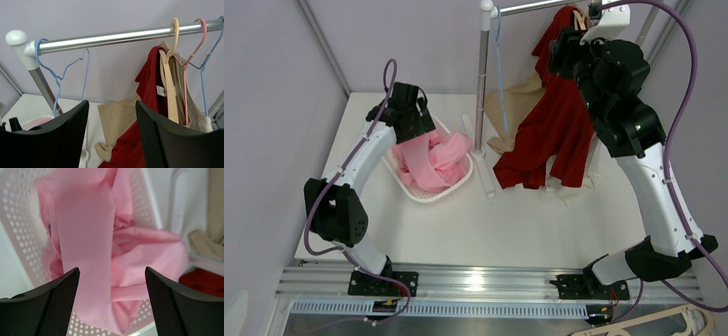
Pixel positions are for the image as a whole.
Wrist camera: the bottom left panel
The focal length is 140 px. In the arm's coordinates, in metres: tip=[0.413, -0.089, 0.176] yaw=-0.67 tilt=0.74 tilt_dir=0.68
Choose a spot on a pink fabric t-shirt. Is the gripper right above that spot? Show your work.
Pink fabric t-shirt: pixel (87, 237)
Going straight down, the gripper lands at: (102, 256)
Gap right in the image ≈ -0.024 m
Gap up in the image ≈ 0.030 m
Image right, in the arm's axes = (cos(yaw), sin(yaw)) = (cos(-0.67), sin(-0.67)) = (0.784, -0.621)
Image up, in the arm's axes = (-sin(yaw), cos(yaw)) = (0.621, 0.784)
Move = gap right × image right + gap up × image up = -0.024 × (0.784, -0.621) + 0.030 × (0.621, 0.784) = (0.000, 0.038) m
Target = tip + move = (0.413, -0.089) + (0.000, 0.038) = (0.413, -0.051) m
Length of the move = √(0.000² + 0.038²) = 0.038 m
Lined up (within 0.02 m)? 0.038 ≥ 0.02, so no
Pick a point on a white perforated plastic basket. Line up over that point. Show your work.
White perforated plastic basket: pixel (21, 213)
Going straight down, the gripper lands at: (102, 256)
Gap right in the image ≈ -0.136 m
Gap up in the image ≈ 0.073 m
Image right, in the arm's axes = (cos(yaw), sin(yaw)) = (cos(-0.67), sin(-0.67)) = (0.784, -0.621)
Image up, in the arm's axes = (-sin(yaw), cos(yaw)) = (0.621, 0.784)
Move = gap right × image right + gap up × image up = -0.136 × (0.784, -0.621) + 0.073 × (0.621, 0.784) = (-0.061, 0.142) m
Target = tip + move = (0.413, -0.089) + (-0.061, 0.142) = (0.352, 0.053) m
Length of the move = √((-0.061)² + 0.142²) = 0.155 m
Lined up before moving (within 0.02 m)? 0.155 ≥ 0.02, so no
